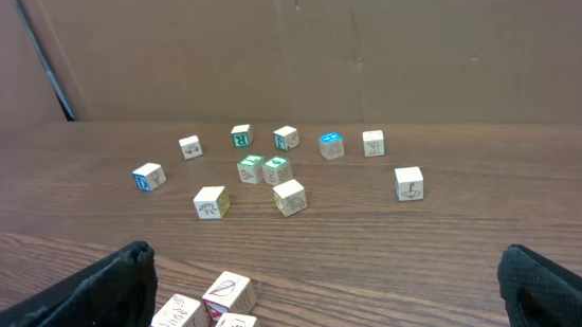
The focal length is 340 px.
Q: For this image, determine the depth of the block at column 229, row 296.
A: 28.6 cm
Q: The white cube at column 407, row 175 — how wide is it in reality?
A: 3.2 cm
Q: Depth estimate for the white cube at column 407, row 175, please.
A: 42.2 cm
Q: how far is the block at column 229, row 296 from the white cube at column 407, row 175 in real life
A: 24.0 cm
